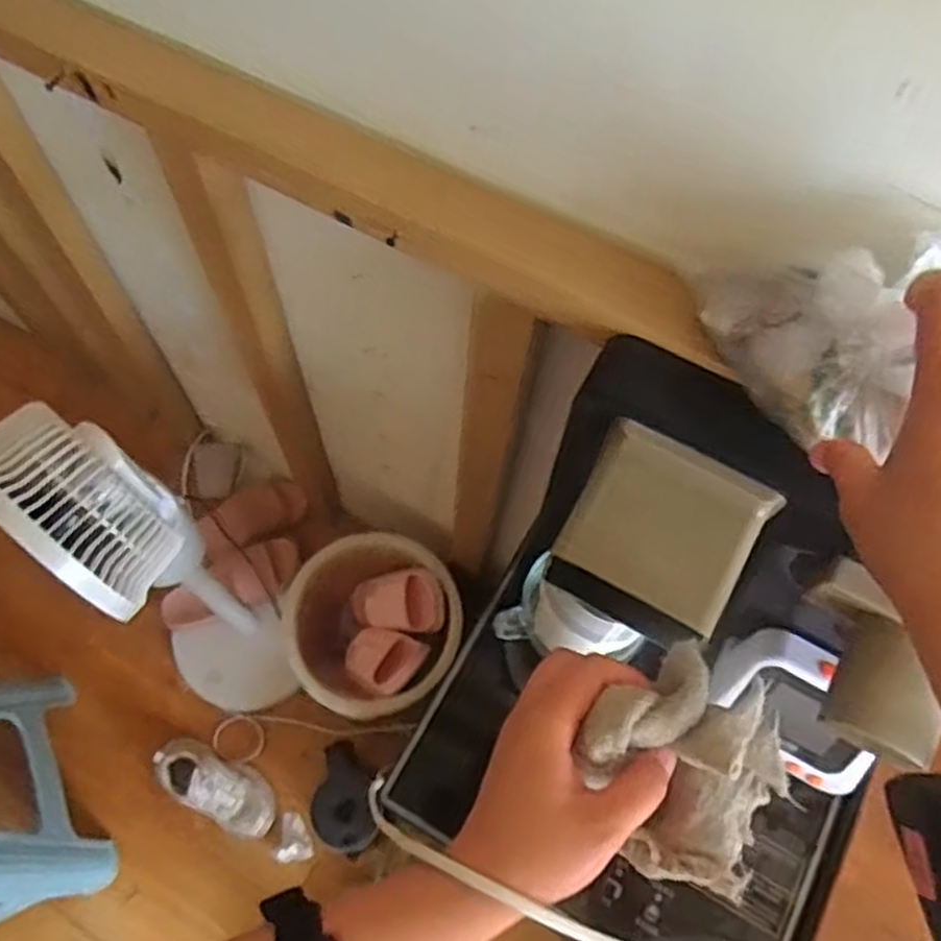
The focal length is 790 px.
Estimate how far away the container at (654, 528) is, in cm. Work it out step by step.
Opposite edges: (585, 485), (742, 570)
Actual span: about 10.7 cm
Span in the image = sqrt((742 - 585)^2 + (570 - 485)^2) = 179 px
Distance = focal length * actual span / span in the image = 790 * 10.7 / 179 = 47.2 cm
